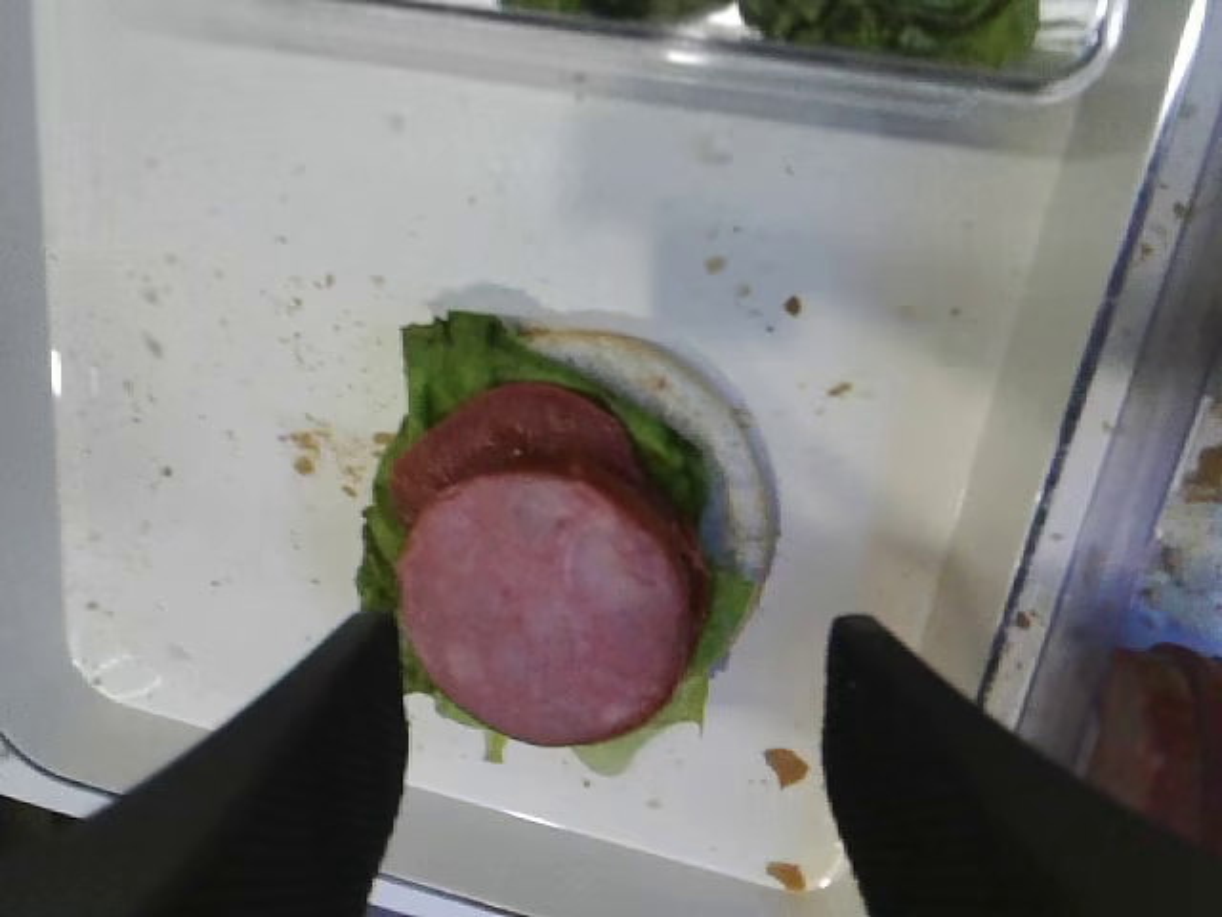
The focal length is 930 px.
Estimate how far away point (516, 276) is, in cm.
21.6
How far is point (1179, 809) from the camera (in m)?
0.16
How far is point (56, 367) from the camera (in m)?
0.25
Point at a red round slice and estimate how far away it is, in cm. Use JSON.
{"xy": [548, 616], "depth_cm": 19.2}
